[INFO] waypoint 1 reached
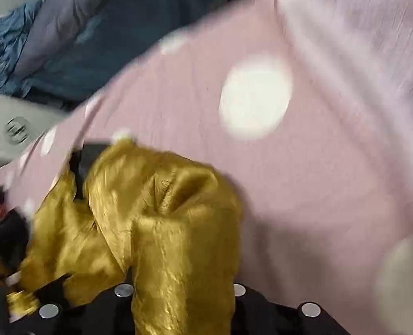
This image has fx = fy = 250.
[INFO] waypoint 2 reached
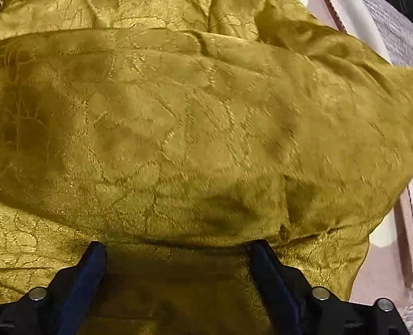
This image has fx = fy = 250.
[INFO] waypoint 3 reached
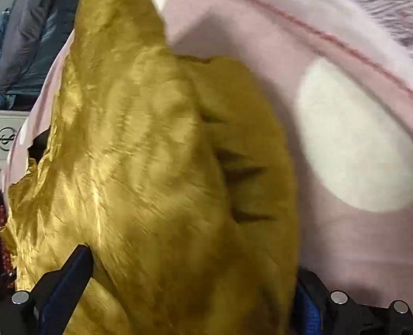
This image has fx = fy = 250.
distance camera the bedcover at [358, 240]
9.6 centimeters
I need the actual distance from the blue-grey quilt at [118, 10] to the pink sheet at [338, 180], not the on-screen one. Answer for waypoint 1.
79.4 centimeters
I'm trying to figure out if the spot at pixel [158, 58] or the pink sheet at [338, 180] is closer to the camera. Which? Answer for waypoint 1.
the pink sheet at [338, 180]
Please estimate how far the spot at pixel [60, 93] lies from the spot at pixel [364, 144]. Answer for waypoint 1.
185.1 centimeters
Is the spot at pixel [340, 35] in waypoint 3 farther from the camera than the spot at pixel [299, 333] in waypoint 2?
yes
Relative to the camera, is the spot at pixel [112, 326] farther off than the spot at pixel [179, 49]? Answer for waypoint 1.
no
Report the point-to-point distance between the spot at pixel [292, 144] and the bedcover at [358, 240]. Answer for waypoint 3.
5.7 centimeters
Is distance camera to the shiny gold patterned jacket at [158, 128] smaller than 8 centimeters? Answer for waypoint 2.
no
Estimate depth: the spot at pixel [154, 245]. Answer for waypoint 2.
10.9 centimeters
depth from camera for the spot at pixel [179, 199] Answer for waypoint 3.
8.8 centimeters
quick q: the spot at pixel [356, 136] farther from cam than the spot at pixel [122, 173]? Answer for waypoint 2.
yes
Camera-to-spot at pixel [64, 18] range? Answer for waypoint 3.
69.2 centimeters
